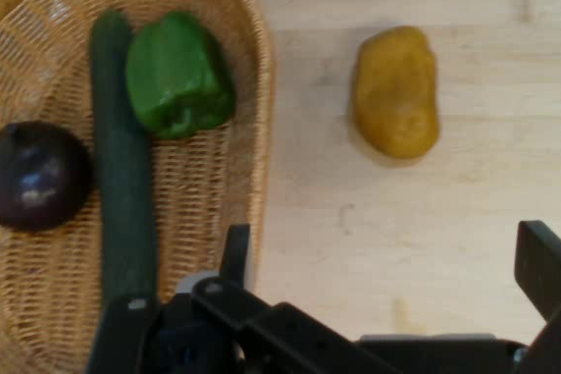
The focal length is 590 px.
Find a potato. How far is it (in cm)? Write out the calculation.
Pixel: (394, 91)
Endpoints: (390, 28), (396, 159)
Span in pixels = √((396 − 390)² + (159 − 28)²) = 131 px
Actual span ≈ 9.1 cm
Distance from the camera = focal length × actual span / span in pixels = 590 × 9.1 / 131 = 41.0 cm
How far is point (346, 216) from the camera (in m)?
0.416
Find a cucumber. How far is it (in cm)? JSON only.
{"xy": [123, 179], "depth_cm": 40.6}
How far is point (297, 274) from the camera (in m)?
0.410
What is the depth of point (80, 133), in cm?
47.7
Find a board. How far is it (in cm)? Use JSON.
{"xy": [485, 196], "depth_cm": 39.9}
